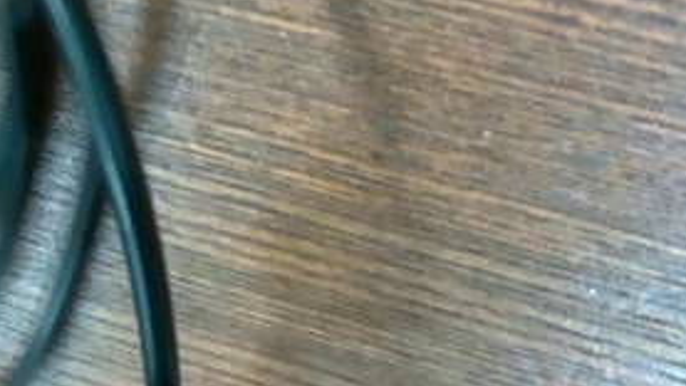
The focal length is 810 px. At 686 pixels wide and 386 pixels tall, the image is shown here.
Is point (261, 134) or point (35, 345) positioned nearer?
point (261, 134)

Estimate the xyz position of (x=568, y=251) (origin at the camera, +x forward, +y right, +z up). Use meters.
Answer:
(0.101, 0.025, -0.007)

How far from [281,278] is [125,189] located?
0.96 inches

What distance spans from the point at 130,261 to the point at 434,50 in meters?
0.045

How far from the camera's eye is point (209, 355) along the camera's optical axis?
0.381 ft

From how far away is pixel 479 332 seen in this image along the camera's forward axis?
108 millimetres

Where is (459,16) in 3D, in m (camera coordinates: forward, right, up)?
(0.089, 0.012, 0.019)

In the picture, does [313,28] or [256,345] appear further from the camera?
[256,345]

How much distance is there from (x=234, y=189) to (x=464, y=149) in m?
0.028

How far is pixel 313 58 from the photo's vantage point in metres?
0.093

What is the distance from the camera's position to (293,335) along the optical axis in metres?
0.112

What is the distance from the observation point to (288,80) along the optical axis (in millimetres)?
94

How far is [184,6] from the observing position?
91 millimetres

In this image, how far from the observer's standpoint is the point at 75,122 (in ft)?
0.327

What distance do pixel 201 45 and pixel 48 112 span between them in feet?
0.077

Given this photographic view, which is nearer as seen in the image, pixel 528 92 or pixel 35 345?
pixel 528 92

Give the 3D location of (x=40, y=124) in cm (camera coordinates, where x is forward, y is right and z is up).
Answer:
(10.0, -4.0, 0.9)

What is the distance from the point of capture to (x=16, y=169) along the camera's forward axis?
0.104 meters

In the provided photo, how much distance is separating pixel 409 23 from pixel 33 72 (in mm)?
47

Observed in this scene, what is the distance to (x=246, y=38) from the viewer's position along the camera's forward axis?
0.092 meters

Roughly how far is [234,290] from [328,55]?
3.6cm
